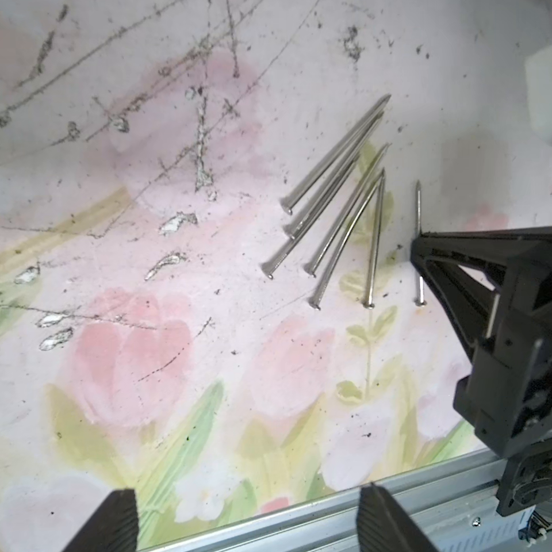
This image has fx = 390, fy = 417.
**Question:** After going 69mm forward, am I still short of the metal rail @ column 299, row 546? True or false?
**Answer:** true

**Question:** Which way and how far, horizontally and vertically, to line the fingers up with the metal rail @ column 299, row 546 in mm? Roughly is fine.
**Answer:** right: 40 / down: 204

